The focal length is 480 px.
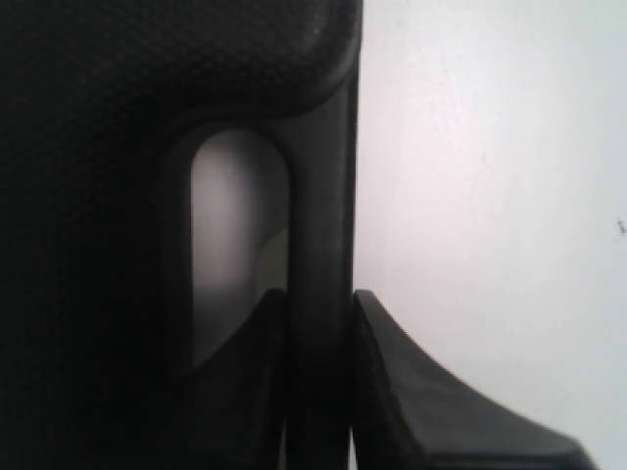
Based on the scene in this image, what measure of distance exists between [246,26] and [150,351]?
0.063 meters

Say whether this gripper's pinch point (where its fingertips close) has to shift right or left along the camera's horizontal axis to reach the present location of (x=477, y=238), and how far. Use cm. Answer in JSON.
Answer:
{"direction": "right", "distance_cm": 4.5}

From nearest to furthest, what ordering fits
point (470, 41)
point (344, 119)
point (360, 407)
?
point (360, 407)
point (344, 119)
point (470, 41)

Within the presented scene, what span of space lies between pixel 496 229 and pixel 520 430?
0.280 ft

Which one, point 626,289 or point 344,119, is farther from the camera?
point 626,289

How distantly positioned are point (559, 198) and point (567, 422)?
0.223 ft

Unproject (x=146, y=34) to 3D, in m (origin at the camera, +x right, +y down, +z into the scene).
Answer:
(-0.027, -0.029, 0.079)

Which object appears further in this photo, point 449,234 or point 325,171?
point 449,234

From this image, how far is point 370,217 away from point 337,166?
48mm

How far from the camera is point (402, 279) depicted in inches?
5.45

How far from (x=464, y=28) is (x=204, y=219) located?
0.285ft

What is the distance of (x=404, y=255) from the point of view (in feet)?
0.450

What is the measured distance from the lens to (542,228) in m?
0.138

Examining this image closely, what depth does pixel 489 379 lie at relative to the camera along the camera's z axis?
0.473 feet

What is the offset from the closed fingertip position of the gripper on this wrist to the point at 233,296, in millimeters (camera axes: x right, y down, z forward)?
(-24, -11, 15)

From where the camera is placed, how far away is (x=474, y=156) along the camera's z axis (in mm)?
135

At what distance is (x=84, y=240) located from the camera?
85 mm

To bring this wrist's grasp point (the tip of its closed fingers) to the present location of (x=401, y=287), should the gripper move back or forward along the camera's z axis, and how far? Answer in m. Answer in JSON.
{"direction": "forward", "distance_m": 0.019}

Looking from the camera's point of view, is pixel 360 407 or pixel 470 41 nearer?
pixel 360 407

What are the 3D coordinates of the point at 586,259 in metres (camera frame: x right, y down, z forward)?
(0.079, 0.013, 0.140)

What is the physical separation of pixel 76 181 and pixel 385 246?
0.271ft

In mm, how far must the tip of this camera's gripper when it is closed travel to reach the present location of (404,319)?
32

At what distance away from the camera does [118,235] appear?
8.8cm

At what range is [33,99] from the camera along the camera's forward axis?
0.080 meters

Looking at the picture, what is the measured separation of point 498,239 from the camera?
138mm

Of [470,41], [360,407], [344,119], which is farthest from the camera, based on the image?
[470,41]

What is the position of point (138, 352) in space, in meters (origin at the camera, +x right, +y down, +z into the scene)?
(-0.033, 0.026, 0.092)
